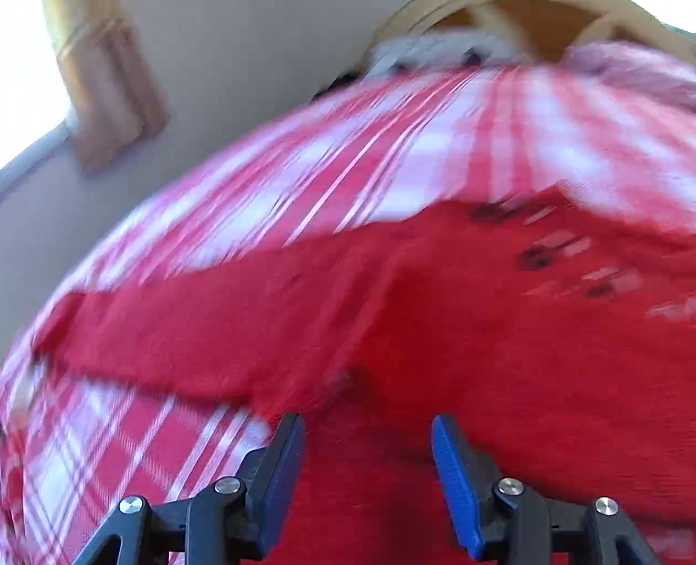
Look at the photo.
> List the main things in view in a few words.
Red sweater, plaid bedding, pillows, headboard, curtain, window, gripper fingers
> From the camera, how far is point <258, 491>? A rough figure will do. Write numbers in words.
seven centimetres
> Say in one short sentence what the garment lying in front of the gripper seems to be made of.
It seems to be made of a soft knitted fabric.
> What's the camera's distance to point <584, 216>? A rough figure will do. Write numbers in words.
twenty centimetres
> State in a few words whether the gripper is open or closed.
The gripper is open.
